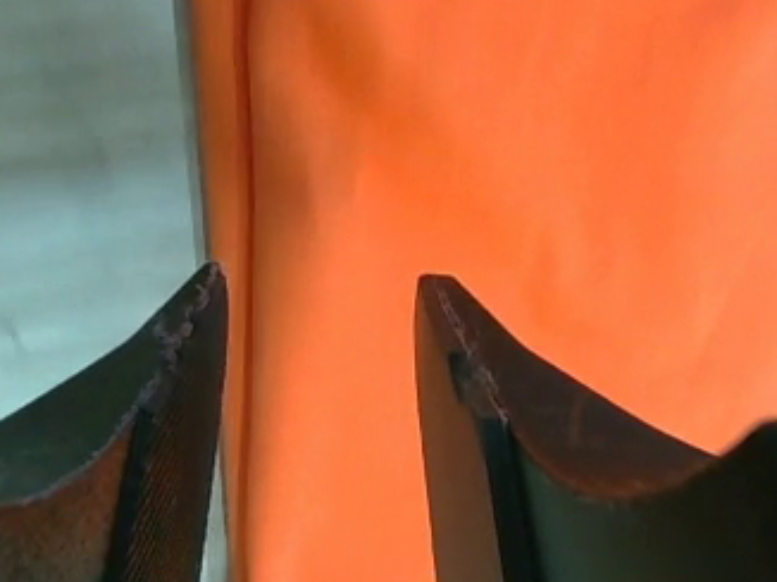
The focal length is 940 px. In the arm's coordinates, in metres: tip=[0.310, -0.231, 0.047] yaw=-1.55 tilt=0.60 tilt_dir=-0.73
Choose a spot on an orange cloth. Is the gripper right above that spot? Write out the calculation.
Orange cloth: at (661, 29)
Going straight down, the gripper lands at: (260, 216)
Offset right in the image ~ 0.090 m
Offset up in the image ~ 0.025 m
Image right, in the arm's axes = (cos(yaw), sin(yaw)) = (cos(-1.55), sin(-1.55)) = (0.021, -1.000)
Image up, in the arm's axes = (-sin(yaw), cos(yaw)) = (1.000, 0.021)
Move = offset right * image right + offset up * image up = 0.090 * (0.021, -1.000) + 0.025 * (1.000, 0.021) = (0.027, -0.089) m
New position = tip + move = (0.310, -0.231) + (0.027, -0.089) = (0.337, -0.320) m
Length of the move = sqrt(0.027**2 + (-0.089)**2) = 0.093 m
Lined up (within 0.02 m)? 0.093 >= 0.02, so no
